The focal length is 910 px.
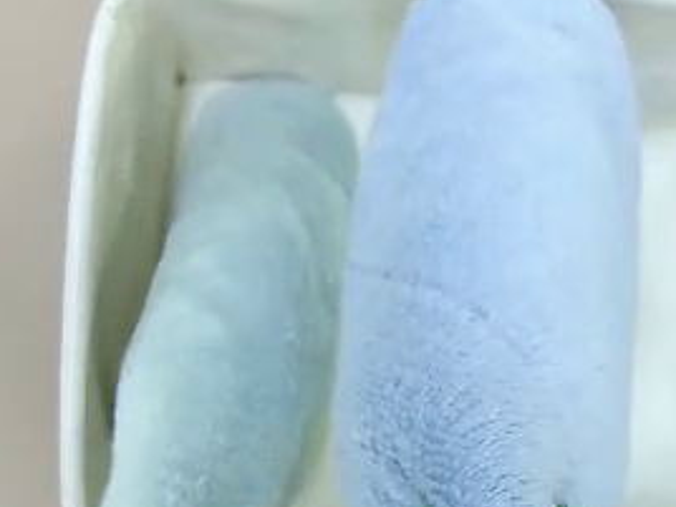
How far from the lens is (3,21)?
0.42m

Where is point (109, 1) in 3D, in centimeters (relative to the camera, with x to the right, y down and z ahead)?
(-7.3, -7.9, 27.7)

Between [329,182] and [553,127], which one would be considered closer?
[553,127]

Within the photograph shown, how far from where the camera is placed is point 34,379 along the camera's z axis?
0.41 meters

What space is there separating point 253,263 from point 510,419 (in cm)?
17.0

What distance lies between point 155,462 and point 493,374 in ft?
0.38

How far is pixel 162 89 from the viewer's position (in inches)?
14.64

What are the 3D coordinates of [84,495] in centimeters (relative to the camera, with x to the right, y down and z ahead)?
(-8.1, 7.3, 27.1)

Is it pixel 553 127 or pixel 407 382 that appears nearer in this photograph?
pixel 407 382

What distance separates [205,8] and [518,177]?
185 mm

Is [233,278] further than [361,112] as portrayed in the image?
No

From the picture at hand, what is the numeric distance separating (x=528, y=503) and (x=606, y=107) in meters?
0.09

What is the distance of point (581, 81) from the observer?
0.19m

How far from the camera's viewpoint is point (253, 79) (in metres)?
0.40

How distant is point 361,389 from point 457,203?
0.128ft

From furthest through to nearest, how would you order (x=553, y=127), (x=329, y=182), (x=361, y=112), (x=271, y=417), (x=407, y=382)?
(x=361, y=112) → (x=329, y=182) → (x=271, y=417) → (x=553, y=127) → (x=407, y=382)

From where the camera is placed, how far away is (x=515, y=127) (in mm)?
177

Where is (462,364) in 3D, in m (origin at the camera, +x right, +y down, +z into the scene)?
(0.021, 0.019, 0.154)

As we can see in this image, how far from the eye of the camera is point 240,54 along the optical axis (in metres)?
0.37

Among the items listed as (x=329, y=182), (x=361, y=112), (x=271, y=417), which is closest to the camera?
(x=271, y=417)

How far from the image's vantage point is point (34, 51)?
0.42m

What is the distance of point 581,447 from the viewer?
15.1 cm

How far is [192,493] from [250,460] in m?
0.03
